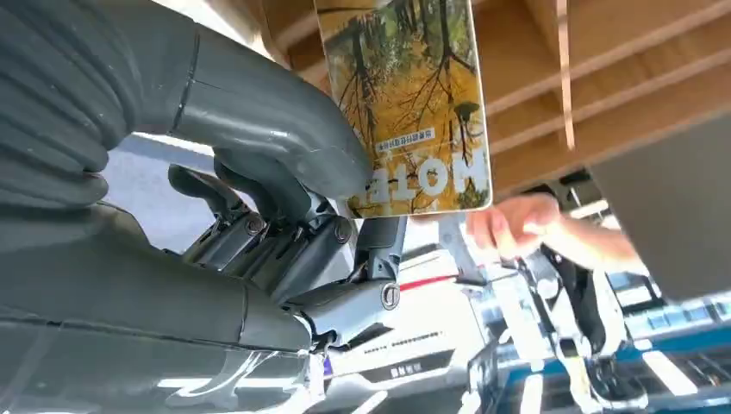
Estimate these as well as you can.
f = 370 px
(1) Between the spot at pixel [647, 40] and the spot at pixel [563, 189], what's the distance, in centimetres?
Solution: 255.5 centimetres
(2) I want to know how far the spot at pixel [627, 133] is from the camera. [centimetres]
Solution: 19.1 centimetres
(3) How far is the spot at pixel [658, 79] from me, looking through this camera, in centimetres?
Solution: 16.8 centimetres
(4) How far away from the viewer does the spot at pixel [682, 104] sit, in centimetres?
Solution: 18.3 centimetres
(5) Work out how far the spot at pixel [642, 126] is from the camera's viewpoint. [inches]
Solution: 7.4 inches
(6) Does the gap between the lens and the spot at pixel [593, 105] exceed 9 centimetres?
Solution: yes
